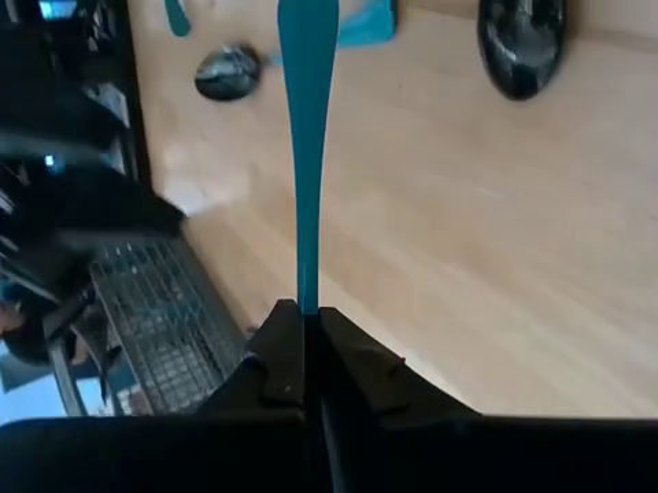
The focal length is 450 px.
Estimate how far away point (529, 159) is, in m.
0.179
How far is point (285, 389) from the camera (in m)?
0.066
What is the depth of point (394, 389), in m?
0.066
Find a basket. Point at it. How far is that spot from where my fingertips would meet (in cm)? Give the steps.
Where the fingertips would meet: pixel (319, 328), depth ≈ 11.0 cm
Basket: pixel (152, 322), depth ≈ 51.3 cm
Ahead = object depth - fingertip depth = 51.3 - 11.0 = 40.3 cm
Right of the fingertips ≈ -15.4 cm
Down from the fingertips ≈ 6.4 cm
Distance = sqrt(ahead^2 + right^2 + down^2) = sqrt(40.3^2 + (-15.4)^2 + 6.4^2) = 43.6 cm
